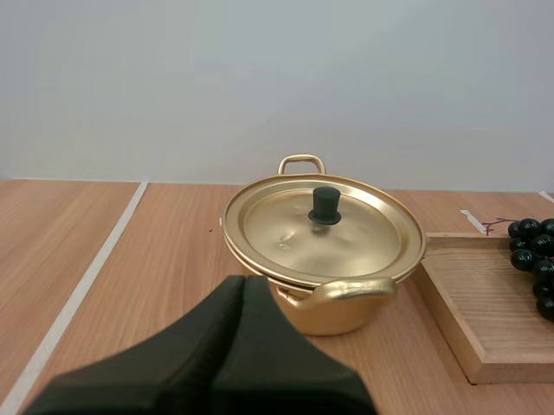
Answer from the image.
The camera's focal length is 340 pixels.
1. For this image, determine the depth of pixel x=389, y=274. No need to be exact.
23cm.
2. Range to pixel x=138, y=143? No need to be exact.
45cm.
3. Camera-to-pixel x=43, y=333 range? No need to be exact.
26cm.
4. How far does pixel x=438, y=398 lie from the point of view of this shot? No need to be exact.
23cm.
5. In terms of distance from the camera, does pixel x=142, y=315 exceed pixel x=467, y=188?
No.
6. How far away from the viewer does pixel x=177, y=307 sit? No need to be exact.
29cm.
